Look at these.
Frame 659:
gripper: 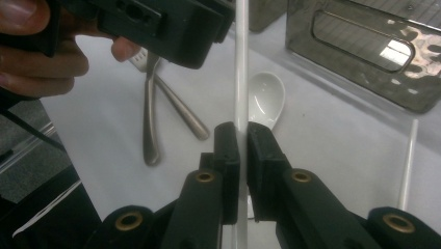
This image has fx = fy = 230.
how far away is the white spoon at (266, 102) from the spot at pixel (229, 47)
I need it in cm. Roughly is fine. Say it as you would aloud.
Eleven centimetres
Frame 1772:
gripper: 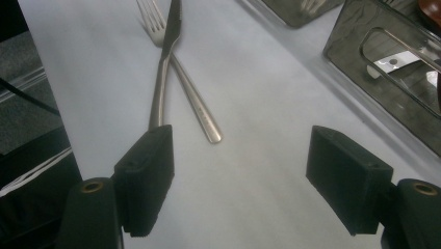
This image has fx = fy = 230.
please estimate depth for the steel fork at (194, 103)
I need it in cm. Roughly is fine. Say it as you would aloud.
Twenty-two centimetres
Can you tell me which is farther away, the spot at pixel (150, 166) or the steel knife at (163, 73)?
The steel knife at (163, 73)
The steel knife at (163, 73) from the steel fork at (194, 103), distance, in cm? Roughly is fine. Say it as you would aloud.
Five centimetres
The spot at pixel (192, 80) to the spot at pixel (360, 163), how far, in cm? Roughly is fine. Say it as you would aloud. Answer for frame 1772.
Nineteen centimetres
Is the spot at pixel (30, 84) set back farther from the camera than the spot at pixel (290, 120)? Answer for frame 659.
No
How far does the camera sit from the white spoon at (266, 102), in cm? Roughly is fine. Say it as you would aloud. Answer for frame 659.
Twenty-two centimetres
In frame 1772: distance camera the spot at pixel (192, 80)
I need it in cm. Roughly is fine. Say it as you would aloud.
Twenty-three centimetres
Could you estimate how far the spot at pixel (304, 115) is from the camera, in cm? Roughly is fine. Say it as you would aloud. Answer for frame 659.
Twenty-two centimetres
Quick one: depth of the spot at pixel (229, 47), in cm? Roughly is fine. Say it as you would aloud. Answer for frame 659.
Twenty-eight centimetres
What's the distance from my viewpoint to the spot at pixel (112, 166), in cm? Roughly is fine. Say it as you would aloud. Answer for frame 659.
Twenty-three centimetres
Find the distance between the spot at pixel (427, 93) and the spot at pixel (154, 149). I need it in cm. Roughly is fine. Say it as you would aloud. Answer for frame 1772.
Twenty-five centimetres
